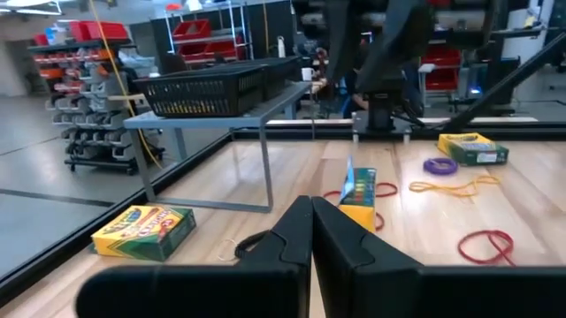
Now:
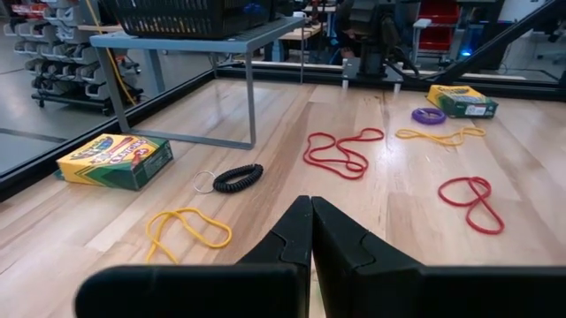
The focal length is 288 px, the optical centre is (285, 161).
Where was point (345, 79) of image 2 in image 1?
[355, 134]
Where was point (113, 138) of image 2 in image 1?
[141, 209]
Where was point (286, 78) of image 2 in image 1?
[299, 136]
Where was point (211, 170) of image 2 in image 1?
[233, 237]
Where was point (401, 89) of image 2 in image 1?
[411, 139]
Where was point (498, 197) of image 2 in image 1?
[521, 251]
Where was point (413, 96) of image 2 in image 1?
[423, 146]
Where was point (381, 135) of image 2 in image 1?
[395, 189]
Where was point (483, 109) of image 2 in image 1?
[494, 155]
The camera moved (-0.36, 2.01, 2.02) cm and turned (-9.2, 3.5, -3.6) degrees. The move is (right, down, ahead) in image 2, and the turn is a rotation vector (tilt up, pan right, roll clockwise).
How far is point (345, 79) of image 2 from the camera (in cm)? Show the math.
Match in image 1: (355, 134)
Lens distortion: small
With the camera's turn undone = (355, 134) rotated by (9.2, -3.5, 3.6) degrees = (341, 91)
Shift in y = 91 - 79 = 12 px
Pixels from centre = 91 - 161 = -70 px
Depth = (focal length * move down - pixels from centre * move ahead) / shift = (288 * 2.01 - (-70) * 2.02) / 12 = (578.88 - (-141.4)) / 12 = 720.28 / 12 = 60.0 cm
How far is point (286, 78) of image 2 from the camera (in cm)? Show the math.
Match in image 1: (299, 136)
Lens distortion: small
With the camera's turn undone = (299, 136) rotated by (9.2, -3.5, 3.6) degrees = (285, 89)
Shift in y = 89 - 78 = 11 px
Pixels from centre = 89 - 161 = -72 px
Depth = (focal length * move down - pixels from centre * move ahead) / shift = (288 * 2.01 - (-72) * 2.02) / 11 = (578.88 - (-145.44)) / 11 = 724.32 / 11 = 65.8 cm
